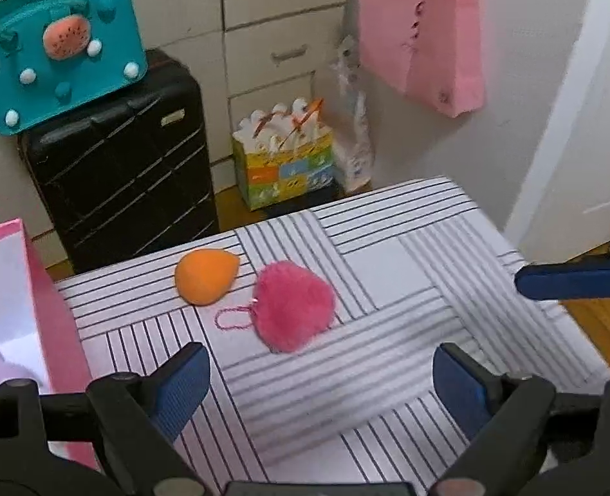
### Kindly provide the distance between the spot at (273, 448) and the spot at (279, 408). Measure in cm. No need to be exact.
3

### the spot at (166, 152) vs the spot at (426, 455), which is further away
spot at (166, 152)

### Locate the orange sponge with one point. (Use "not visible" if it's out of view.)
(206, 277)

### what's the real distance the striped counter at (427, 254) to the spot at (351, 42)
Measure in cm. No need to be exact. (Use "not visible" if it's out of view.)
91

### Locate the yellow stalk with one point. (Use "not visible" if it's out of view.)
not visible

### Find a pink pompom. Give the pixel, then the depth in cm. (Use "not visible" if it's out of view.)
(294, 305), 32 cm

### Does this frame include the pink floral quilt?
No

